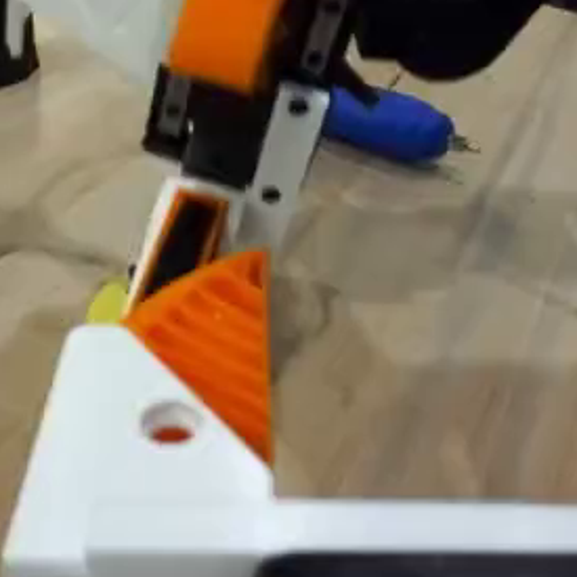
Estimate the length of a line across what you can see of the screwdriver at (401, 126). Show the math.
Physical size ≈ 4.7 cm
Edges: (391, 157), (412, 95)
Apparent size = √((412 − 391)² + (157 − 95)²) = 65 px
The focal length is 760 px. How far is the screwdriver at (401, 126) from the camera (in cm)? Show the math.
Distance = focal length × physical size / apparent size = 760 × 4.7 / 65 = 55.0 cm
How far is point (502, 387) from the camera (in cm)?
39.7
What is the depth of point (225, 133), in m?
0.279
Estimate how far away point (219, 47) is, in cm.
21.7
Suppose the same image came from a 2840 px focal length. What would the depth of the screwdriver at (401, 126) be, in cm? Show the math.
Distance = focal length × physical size / apparent size = 2840 × 4.7 / 65 = 205.4 cm
